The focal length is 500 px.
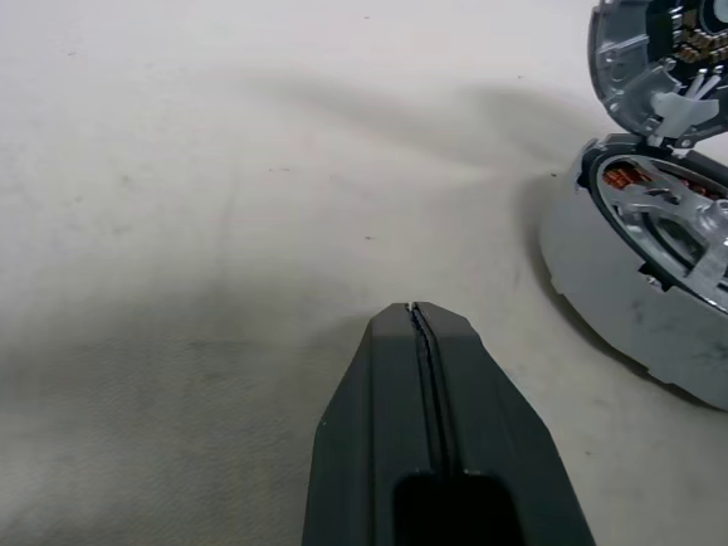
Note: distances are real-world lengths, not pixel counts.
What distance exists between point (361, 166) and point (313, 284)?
5.6 cm

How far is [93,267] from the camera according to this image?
0.113 m

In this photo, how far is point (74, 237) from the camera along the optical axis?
11.8cm

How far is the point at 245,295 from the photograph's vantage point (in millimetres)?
116

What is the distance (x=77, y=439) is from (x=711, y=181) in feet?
0.618

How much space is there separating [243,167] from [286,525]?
0.101m

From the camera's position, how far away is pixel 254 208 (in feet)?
0.451

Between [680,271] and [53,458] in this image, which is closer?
[53,458]

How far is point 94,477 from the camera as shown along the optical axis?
8.3cm

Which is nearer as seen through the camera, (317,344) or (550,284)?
(317,344)

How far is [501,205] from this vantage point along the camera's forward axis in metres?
0.166

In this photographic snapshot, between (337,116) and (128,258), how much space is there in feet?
0.310

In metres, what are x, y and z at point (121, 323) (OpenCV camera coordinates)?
(-0.051, 0.011, 0.104)

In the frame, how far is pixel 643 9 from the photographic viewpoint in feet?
0.451

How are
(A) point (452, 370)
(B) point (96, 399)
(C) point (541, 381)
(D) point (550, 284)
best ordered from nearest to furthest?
(A) point (452, 370) < (B) point (96, 399) < (C) point (541, 381) < (D) point (550, 284)

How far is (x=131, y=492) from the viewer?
0.271ft

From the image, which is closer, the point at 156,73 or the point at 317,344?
the point at 317,344

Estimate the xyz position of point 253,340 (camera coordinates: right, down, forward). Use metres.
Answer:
(-0.024, 0.015, 0.108)

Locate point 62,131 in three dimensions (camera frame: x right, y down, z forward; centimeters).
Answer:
(-8.7, -4.1, 14.3)

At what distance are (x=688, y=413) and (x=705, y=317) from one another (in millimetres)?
27

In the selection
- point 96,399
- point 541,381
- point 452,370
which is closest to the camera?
point 452,370

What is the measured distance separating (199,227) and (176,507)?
0.070 m

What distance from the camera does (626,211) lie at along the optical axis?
13.5cm
